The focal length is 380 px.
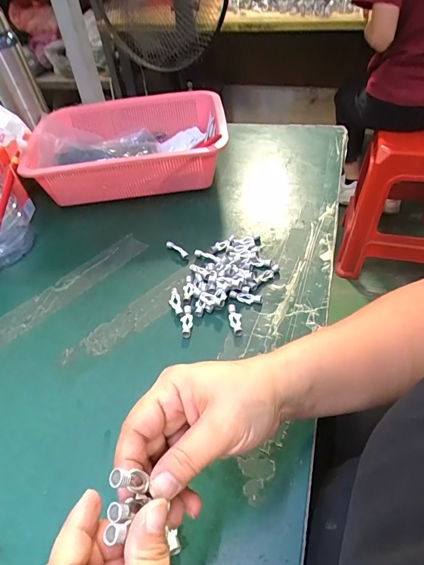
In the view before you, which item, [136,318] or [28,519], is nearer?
[28,519]

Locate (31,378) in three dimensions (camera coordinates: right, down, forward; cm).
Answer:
(-18.0, 9.6, 37.8)

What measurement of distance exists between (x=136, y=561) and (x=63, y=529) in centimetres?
3.8

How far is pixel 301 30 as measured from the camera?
111.2cm

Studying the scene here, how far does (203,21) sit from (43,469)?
33.01 inches

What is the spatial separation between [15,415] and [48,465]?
63 millimetres

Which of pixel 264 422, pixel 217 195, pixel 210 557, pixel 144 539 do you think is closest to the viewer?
pixel 144 539

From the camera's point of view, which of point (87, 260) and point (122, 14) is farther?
point (122, 14)

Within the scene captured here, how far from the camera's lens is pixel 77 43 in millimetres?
574

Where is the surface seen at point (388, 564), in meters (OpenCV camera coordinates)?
(0.074, 0.119, 0.161)

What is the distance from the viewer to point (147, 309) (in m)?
0.428

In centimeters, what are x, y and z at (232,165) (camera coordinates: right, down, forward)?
(3.4, -19.2, 62.3)

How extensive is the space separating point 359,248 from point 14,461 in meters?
1.306

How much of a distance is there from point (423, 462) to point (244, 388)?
0.098 m

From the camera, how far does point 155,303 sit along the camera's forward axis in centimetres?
43.2

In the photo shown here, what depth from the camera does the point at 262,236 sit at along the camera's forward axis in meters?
0.495

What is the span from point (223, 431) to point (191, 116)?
22.22 inches

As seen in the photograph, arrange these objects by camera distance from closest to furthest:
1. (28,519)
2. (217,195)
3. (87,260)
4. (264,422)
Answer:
(264,422) < (28,519) < (87,260) < (217,195)

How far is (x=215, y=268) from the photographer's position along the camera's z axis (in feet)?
1.451

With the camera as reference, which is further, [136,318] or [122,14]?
[122,14]

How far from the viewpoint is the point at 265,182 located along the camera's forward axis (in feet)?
1.899

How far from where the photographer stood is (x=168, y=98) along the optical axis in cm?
63.3

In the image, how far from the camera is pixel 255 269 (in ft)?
1.490
